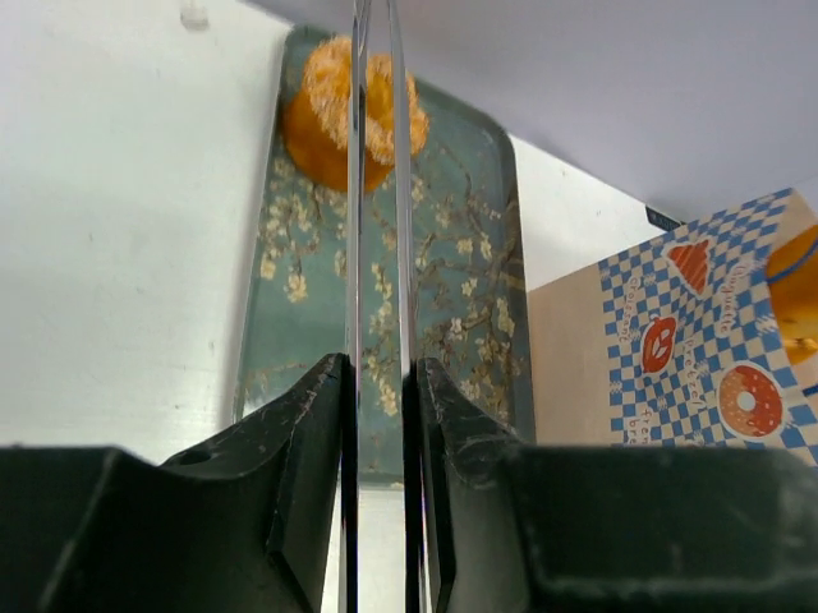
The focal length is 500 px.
Operator: Am I, at my fingertips, closer than 17 cm to the paper bag at (657,348)? Return a boolean.
Robot: False
